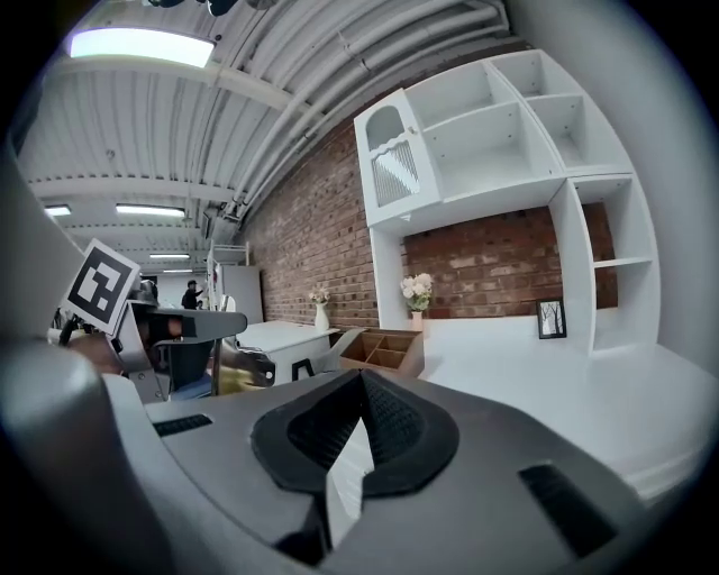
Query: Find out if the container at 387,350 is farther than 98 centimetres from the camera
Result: No.
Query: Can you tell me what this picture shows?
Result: A fisheye view from a gripper shows a white desk with a hutch against a brick wall, with flowers, a small picture frame and a brown divided box, in a large room with exposed ceiling pipes.
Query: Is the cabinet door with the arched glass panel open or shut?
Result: The cabinet door appears to be open.
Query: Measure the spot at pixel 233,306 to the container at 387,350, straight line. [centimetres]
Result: About 36.2 centimetres.
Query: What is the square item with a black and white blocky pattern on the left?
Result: A printed fiducial marker tag
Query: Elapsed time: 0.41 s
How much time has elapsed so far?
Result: The elapsed time is 0.41 s.
